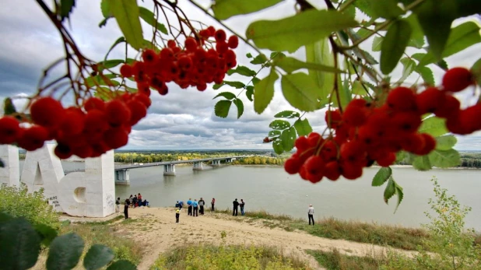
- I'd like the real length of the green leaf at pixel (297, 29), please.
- 4.4 cm end to end.
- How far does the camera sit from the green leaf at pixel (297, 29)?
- Around 11.9 cm.
